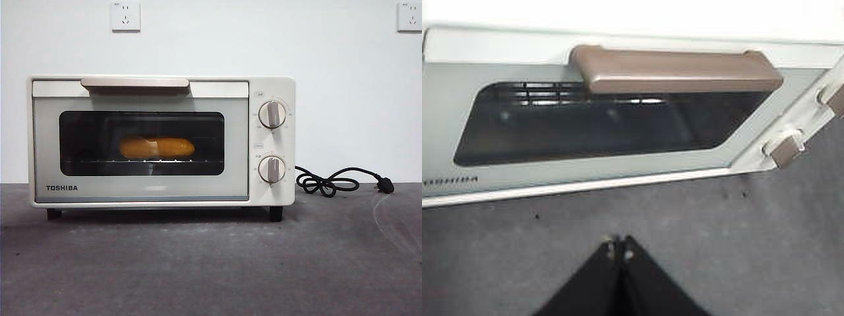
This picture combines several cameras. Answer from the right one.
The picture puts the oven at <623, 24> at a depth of 29.8 centimetres.
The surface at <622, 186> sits 50.2 centimetres from the camera.
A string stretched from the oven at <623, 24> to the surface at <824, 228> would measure 37.3 centimetres.
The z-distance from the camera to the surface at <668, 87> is 30.8 centimetres.
